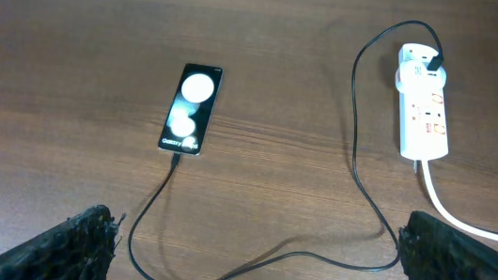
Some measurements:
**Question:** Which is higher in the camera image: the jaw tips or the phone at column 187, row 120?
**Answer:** the phone at column 187, row 120

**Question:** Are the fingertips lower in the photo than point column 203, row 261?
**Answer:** no

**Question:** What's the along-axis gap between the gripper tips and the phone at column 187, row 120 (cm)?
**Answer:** approximately 38.4 centimetres

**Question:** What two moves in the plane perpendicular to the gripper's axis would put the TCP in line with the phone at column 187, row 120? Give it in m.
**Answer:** 0.126 metres left and 0.153 metres down

